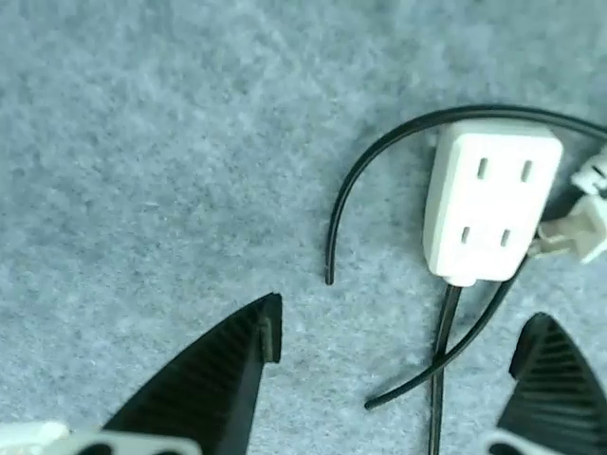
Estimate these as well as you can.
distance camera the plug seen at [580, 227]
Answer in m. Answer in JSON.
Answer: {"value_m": 0.150}
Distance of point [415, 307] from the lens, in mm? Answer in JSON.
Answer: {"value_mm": 182}
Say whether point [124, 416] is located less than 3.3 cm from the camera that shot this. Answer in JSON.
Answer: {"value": false}
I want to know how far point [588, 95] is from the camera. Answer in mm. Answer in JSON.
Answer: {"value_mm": 138}
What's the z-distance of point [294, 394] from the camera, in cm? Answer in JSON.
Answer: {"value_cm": 21.0}
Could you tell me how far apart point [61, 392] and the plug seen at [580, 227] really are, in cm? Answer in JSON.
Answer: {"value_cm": 24.5}
